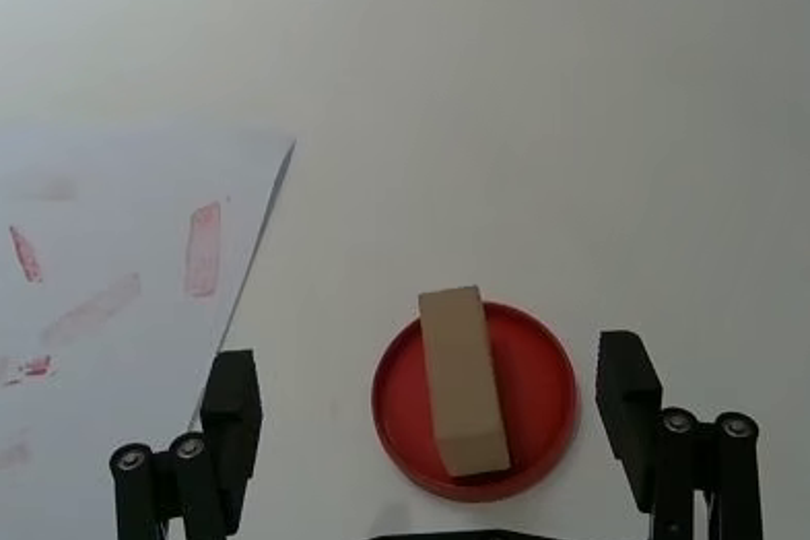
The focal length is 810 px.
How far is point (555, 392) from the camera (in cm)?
25.7
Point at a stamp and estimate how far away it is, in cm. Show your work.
Position in the image: (460, 382)
Edge pixels: (445, 289), (477, 474)
Size in the image = sqrt((477 - 445)^2 + (474 - 289)^2) = 188 px
True size ≈ 5.3 cm
Distance from the camera = focal length * true size / size in the image = 810 * 5.3 / 188 = 22.8 cm
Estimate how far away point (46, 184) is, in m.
0.36
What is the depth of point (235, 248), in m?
0.32
